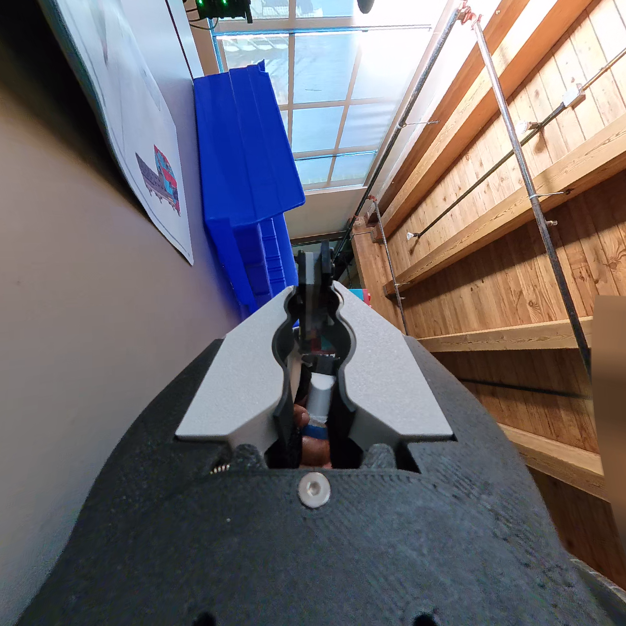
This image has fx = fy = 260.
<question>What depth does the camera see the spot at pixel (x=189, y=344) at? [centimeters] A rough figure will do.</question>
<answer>17 cm</answer>
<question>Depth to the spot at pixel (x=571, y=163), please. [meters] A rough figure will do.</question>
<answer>1.91 m</answer>
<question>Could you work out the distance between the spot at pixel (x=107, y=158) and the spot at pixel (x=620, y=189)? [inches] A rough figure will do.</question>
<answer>120 in</answer>
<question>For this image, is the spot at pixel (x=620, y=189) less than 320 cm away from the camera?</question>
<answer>yes</answer>
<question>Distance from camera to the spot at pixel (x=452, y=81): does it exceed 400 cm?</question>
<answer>no</answer>
